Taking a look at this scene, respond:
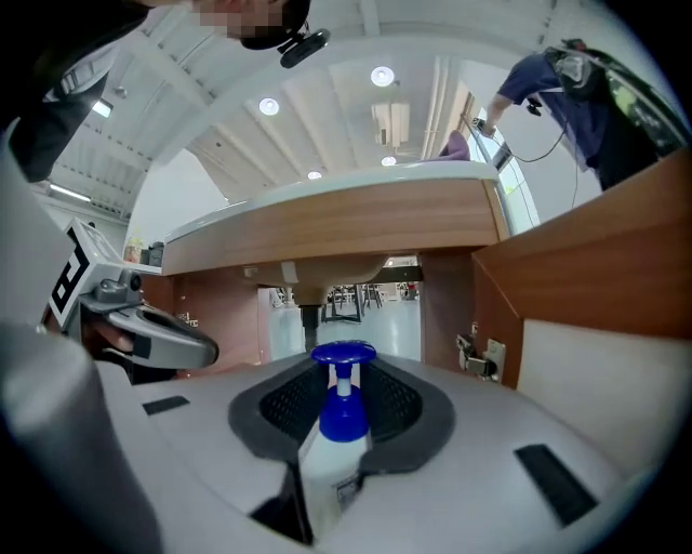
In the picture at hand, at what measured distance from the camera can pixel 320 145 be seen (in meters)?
5.287

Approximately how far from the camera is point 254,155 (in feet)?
17.630

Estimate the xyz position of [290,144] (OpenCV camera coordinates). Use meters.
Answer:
(-2.241, -5.059, 5.199)

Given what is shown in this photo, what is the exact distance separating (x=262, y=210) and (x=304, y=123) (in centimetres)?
661.0

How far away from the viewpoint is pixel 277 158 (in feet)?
19.021

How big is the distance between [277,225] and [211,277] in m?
0.351

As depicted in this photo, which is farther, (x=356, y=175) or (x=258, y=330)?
(x=258, y=330)

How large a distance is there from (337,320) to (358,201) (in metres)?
1.893

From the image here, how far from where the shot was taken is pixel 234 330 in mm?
423

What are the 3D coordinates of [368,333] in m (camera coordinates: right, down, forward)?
(0.187, 0.548, 1.431)

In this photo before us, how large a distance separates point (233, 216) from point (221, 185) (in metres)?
9.744

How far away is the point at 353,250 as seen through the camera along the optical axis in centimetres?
15.3

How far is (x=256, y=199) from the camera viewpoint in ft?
0.632

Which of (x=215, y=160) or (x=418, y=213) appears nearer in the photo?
(x=418, y=213)

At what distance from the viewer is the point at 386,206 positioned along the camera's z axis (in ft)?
0.493

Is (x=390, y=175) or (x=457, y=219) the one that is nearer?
(x=457, y=219)

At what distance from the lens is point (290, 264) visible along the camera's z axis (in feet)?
0.868

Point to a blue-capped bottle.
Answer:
(343, 414)
